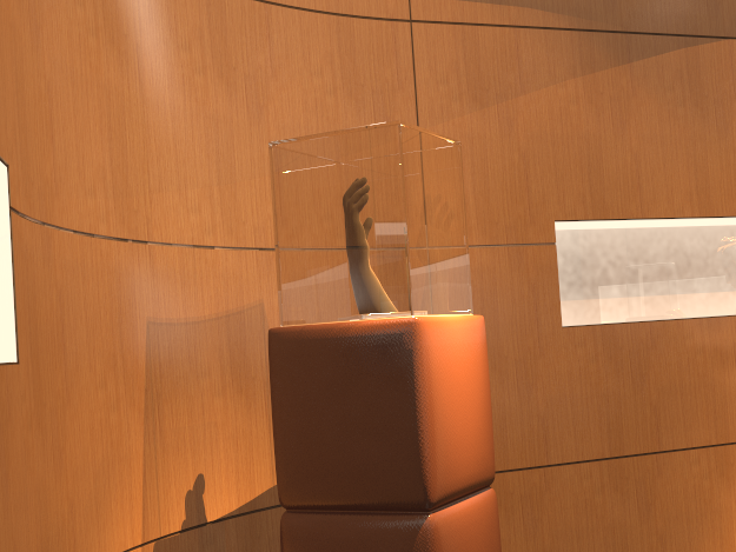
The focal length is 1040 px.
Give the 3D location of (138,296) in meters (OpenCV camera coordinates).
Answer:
(-0.64, 0.06, 2.92)

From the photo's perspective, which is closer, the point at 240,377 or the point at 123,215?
the point at 123,215

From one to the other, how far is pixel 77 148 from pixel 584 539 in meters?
2.37

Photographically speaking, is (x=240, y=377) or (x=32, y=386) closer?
(x=32, y=386)

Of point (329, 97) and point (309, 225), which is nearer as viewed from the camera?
point (309, 225)

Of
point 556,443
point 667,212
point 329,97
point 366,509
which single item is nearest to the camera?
point 366,509

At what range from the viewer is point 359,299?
2700mm

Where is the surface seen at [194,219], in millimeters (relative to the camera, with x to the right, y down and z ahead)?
(-525, -171, 3191)

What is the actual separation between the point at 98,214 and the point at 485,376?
1141 millimetres

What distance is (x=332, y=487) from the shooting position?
2678 millimetres

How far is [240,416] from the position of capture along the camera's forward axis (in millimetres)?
3275

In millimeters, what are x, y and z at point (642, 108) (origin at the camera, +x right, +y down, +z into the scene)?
(1091, -664, 4139)

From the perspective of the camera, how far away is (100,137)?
2.81 m

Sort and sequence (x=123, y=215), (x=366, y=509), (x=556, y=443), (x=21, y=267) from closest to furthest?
(x=21, y=267), (x=366, y=509), (x=123, y=215), (x=556, y=443)

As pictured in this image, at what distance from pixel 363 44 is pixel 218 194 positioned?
2.81 ft

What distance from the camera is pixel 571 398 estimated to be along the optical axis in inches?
155

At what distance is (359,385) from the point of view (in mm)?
2639

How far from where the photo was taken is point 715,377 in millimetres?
4159

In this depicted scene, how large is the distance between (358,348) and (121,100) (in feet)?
3.23

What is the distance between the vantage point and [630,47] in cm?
414

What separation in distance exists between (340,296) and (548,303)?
141 cm

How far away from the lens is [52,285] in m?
2.47

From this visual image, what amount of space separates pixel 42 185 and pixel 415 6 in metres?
1.84
